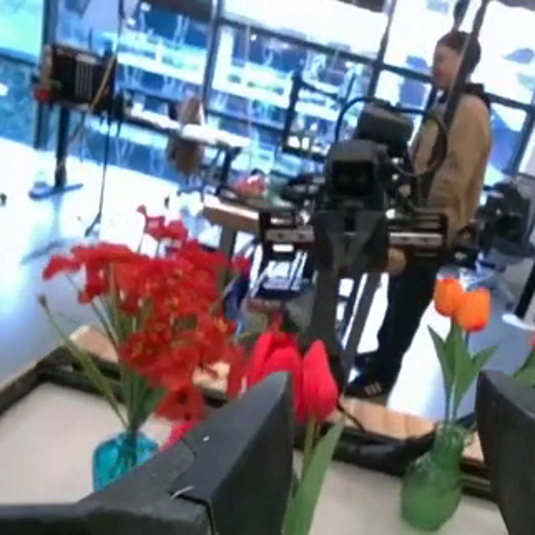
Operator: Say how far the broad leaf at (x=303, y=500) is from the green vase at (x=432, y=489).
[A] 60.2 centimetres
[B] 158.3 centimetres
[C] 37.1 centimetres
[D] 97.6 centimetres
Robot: C
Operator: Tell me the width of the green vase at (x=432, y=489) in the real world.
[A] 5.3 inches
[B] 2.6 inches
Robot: B
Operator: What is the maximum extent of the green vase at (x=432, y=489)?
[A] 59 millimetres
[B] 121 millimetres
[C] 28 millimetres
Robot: B
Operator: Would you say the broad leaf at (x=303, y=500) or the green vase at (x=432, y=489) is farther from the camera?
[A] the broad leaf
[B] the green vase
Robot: B
